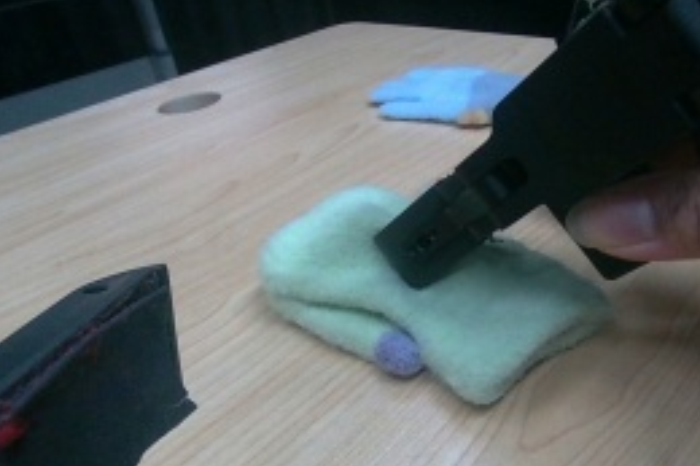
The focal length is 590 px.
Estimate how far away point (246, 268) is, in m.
0.248
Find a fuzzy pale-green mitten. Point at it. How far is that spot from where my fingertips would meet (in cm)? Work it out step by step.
Where the fingertips would meet: at (459, 308), depth ≈ 11.4 cm
Fuzzy pale-green mitten: at (432, 294), depth ≈ 18.9 cm
Forward = object depth − fingertip depth = 18.9 − 11.4 = 7.5 cm
Right of the fingertips ≈ -0.2 cm
Down from the fingertips ≈ 0.1 cm
Straight-line distance = √(forward² + right² + down²) = √(7.5² + (-0.2)² + 0.1²) = 7.5 cm
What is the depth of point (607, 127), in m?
0.121
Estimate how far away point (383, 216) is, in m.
0.216
